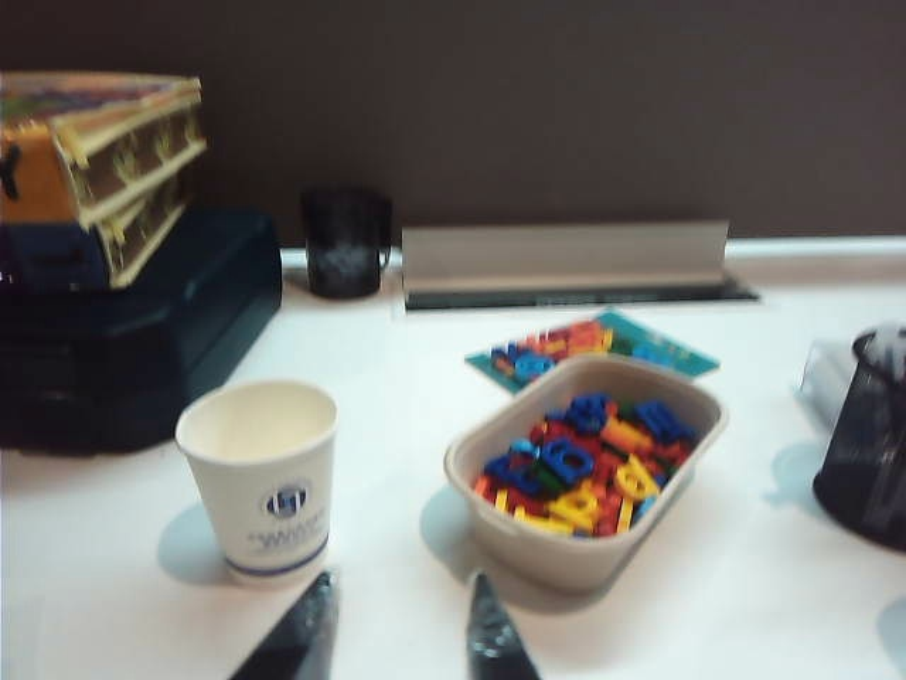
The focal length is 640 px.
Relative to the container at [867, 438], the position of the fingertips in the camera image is lower.
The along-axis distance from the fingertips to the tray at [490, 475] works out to 220 mm.
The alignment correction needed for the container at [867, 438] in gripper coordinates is 232 mm right and 143 mm down.
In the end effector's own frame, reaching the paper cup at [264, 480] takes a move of 82 mm left, 115 mm down and 156 mm forward.
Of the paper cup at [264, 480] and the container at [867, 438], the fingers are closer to the paper cup.
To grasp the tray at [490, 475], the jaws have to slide right.
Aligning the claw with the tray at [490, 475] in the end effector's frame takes 22 mm right and 166 mm down.
